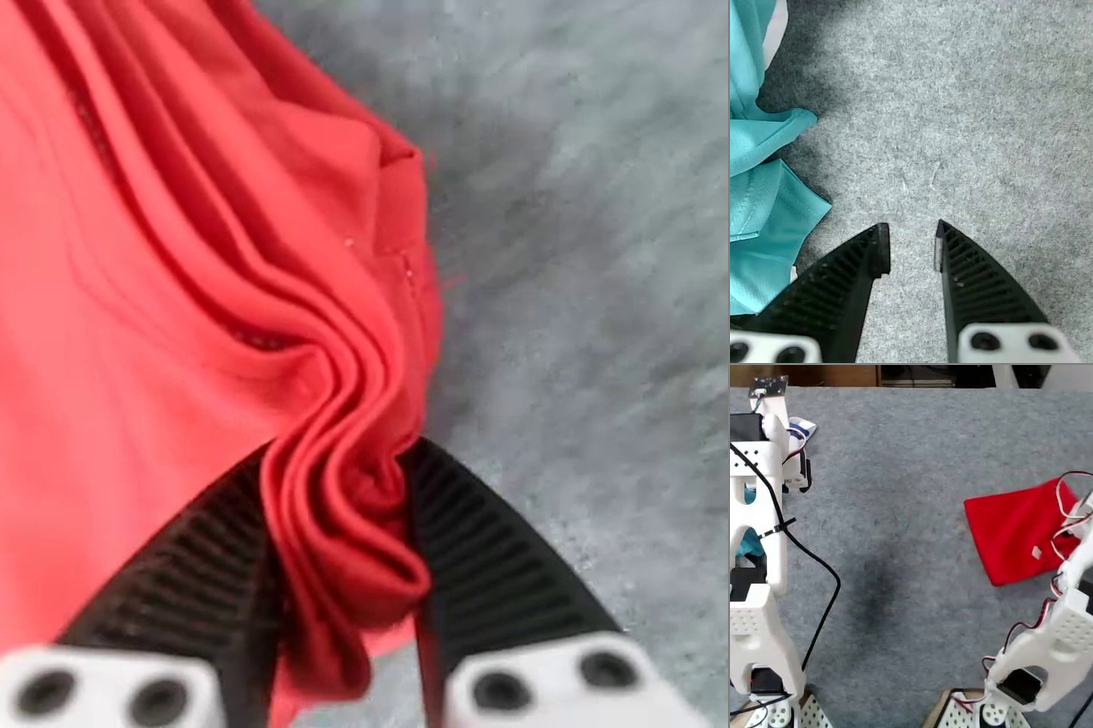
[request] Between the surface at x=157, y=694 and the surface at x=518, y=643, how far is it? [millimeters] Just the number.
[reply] 41
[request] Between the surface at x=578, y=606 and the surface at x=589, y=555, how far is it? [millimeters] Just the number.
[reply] 77
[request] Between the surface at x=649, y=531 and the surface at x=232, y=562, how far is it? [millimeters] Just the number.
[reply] 101
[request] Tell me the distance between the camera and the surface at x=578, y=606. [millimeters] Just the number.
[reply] 87
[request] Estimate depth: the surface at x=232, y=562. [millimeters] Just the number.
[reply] 97
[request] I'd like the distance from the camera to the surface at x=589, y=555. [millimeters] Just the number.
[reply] 158
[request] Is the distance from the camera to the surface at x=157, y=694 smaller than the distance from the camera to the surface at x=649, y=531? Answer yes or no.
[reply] Yes
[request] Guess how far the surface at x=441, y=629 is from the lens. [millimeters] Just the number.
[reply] 86
